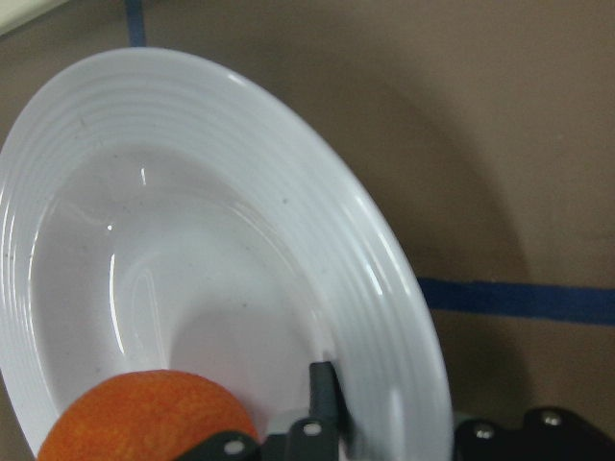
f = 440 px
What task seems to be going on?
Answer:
The robot seems to be handling a white dish with an orange fruit at it.
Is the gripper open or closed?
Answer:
The gripper is at least partly open, with the dish's rim between its fingers.
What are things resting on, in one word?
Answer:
Table
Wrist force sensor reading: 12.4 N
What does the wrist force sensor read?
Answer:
The wrist force sensor reads 12.4 N.
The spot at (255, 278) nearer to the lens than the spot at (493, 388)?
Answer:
No
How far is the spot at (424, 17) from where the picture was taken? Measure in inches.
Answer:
4.8
